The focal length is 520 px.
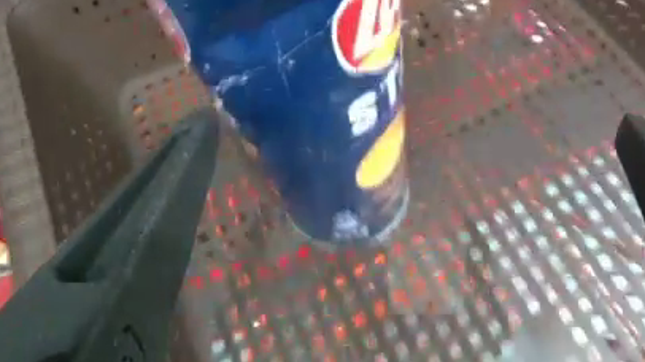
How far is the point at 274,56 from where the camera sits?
0.149 meters

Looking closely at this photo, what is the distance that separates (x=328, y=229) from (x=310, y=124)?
0.093 metres

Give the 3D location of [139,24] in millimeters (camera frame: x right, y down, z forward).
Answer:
(-105, -91, 312)

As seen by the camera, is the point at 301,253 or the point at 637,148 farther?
the point at 301,253

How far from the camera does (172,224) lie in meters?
0.099

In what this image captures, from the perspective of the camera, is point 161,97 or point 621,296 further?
point 161,97

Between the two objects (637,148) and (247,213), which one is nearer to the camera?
(637,148)

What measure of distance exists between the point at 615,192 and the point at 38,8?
0.321 meters

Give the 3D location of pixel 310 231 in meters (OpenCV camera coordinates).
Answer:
(-0.005, 0.025, 0.271)

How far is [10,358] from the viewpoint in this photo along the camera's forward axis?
70 mm

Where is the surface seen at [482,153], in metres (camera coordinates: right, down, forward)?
(0.092, -0.016, 0.291)

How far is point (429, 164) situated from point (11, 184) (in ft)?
0.647

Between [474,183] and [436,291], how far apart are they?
64 mm

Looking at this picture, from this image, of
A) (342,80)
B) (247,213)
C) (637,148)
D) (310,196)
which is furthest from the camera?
(247,213)

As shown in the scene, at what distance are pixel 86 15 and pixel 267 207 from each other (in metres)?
0.145

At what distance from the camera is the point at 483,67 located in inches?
12.29

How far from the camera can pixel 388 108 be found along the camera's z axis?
0.196 metres

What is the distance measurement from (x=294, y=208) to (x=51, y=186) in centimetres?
10.2

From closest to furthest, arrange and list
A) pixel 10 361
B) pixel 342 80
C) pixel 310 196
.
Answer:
pixel 10 361, pixel 342 80, pixel 310 196

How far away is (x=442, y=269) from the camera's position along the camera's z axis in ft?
0.878

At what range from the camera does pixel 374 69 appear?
16.9cm

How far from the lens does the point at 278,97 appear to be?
166mm

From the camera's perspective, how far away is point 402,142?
0.760 feet
